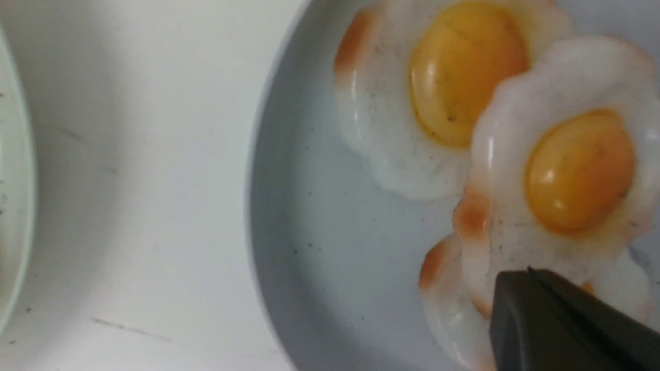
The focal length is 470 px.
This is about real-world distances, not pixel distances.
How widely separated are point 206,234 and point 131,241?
0.82 inches

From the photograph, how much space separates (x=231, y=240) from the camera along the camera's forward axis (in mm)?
144

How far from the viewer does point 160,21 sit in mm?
124

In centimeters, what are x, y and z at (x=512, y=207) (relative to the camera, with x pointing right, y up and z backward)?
(5.1, -0.4, -13.9)

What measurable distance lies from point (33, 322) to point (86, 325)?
0.014m

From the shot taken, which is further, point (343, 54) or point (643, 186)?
point (643, 186)

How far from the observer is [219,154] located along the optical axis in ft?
0.448

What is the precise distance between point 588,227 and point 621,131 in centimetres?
3.0

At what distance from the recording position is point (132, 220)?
0.442ft

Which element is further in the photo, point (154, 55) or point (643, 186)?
point (643, 186)

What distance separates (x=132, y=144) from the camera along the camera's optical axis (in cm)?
13.0

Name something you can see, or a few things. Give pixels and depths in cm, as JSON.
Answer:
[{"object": "top fried egg", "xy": [567, 169], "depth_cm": 13.4}]

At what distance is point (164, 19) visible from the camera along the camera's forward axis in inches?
4.87

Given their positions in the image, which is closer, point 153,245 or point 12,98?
point 12,98

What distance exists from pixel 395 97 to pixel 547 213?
5.7cm

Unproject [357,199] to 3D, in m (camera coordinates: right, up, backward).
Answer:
(0.006, -0.002, -0.145)

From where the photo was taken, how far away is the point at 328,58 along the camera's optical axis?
127 mm

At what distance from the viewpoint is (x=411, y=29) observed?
13.0cm
